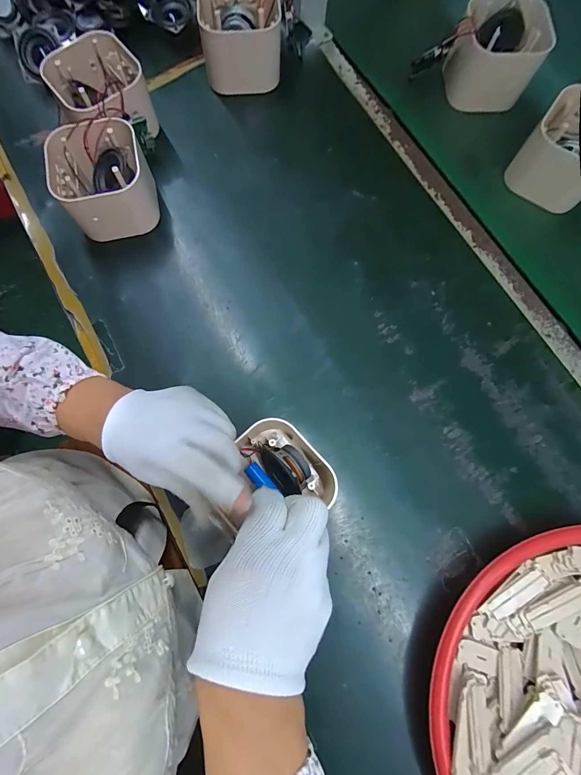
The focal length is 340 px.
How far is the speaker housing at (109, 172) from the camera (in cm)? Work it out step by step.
Edge pixels: (103, 117), (103, 242)
True span ≈ 13.1 cm
Span in the image = 242 - 117 = 125 px
Depth = focal length × true span / span in the image = 340 × 13.1 / 125 = 35.6 cm
